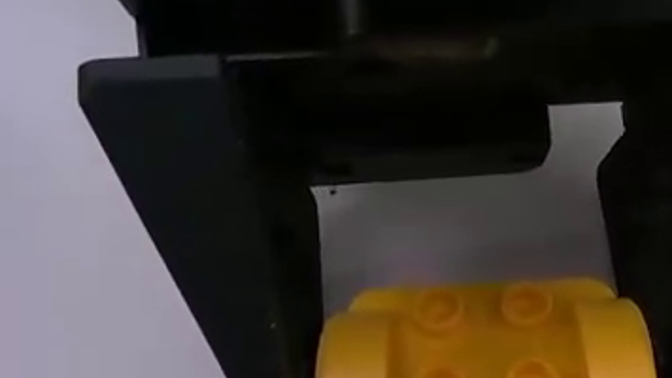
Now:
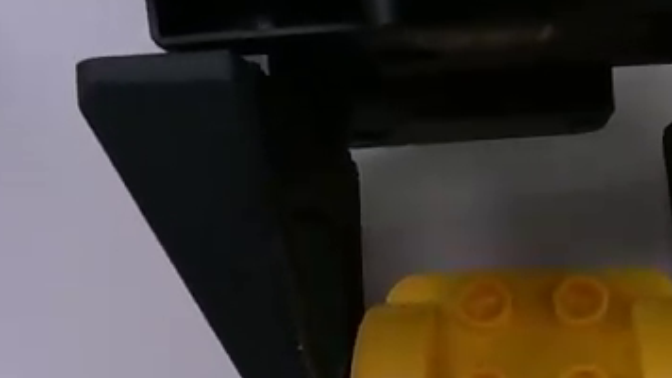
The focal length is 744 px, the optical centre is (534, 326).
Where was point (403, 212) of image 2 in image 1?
[361, 254]
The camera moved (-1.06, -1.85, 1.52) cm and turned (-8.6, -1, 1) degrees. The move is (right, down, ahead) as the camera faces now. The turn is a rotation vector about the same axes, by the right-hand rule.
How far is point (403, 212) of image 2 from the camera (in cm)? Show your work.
Same point in image 1: (361, 254)
Lens distortion: small
Without the rotation = (361, 254) rotated by (8.6, 1, -1) degrees = (368, 142)
Shift in y = 142 - 212 = -70 px
Pixels from centre = 142 - 326 = -184 px
Depth = (focal length × move down - pixels from centre × move ahead) / shift = (744 × (-1.85) - (-184) × 1.52) / (-70) = (-1376.4 - (-279.68)) / (-70) = -1096.72 / (-70) = 15.7 cm
